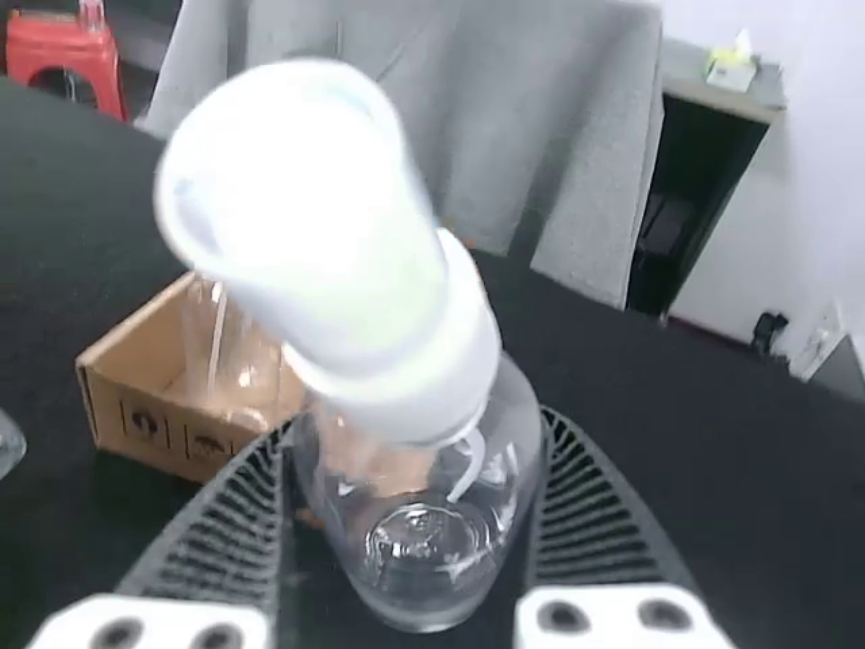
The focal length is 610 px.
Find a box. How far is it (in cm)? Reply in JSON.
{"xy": [130, 372], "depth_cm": 28.5}
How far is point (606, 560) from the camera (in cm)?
8.8
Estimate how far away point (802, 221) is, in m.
1.382
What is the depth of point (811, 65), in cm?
126.5
